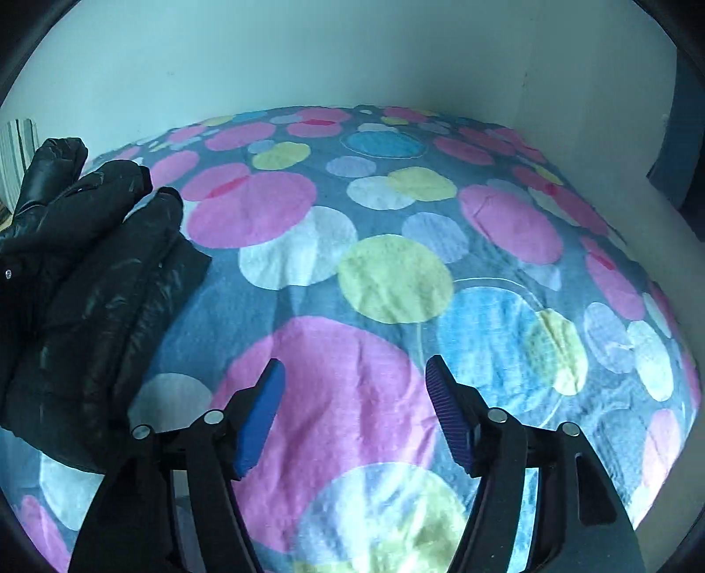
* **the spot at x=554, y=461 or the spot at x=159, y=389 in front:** spot at x=554, y=461
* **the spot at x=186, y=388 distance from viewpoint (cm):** 15.0
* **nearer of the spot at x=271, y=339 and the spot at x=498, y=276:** spot at x=271, y=339
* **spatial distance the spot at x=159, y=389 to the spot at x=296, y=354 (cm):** 10.8
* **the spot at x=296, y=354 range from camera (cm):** 17.3
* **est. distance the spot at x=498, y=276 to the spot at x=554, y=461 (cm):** 21.0
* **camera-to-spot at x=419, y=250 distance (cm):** 25.3
